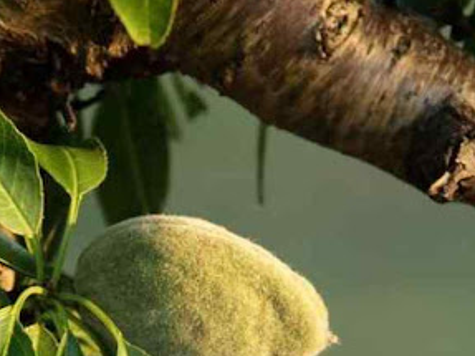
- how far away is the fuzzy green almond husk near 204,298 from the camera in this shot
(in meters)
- The fuzzy green almond husk near 204,298 sits 0.371 meters from the camera.
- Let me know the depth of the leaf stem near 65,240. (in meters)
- The image puts the leaf stem near 65,240 at a depth of 0.376 meters.
